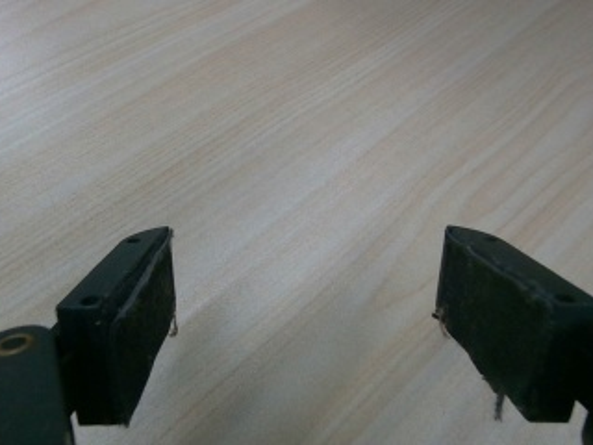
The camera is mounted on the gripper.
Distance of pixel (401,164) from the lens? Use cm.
15.7cm.

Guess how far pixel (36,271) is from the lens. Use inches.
4.7in.

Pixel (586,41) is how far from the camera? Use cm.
20.7cm.

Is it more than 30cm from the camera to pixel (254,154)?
No.

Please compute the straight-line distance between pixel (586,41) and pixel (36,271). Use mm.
264mm.

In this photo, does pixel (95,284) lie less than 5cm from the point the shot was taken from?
No.

